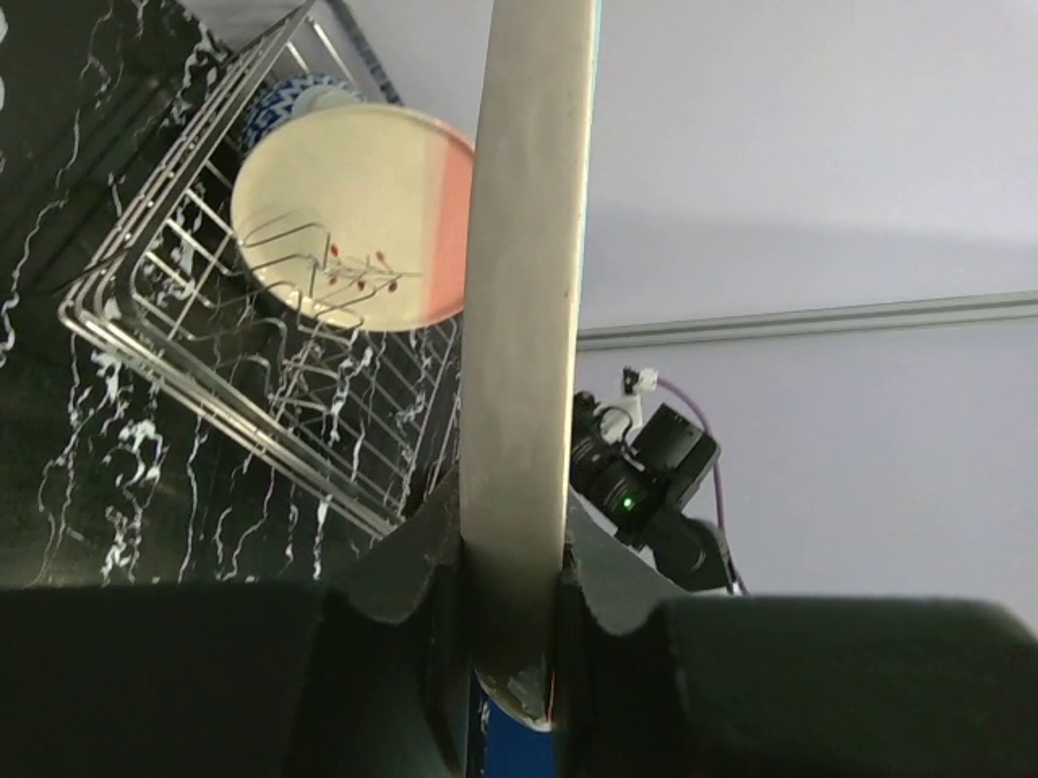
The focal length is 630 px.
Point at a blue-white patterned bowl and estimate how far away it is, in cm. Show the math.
Location: (297, 96)
Edges: (244, 126), (344, 81)
Size in pixels = sqrt((344 - 244)^2 + (126 - 81)^2) = 110 px
True size ≈ 9.0 cm
Distance = focal length * true size / size in pixels = 630 * 9.0 / 110 = 51.5 cm
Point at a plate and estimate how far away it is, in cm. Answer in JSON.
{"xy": [351, 198], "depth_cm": 46.5}
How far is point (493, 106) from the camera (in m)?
0.084
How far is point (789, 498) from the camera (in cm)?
86.5
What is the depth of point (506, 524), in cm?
9.1
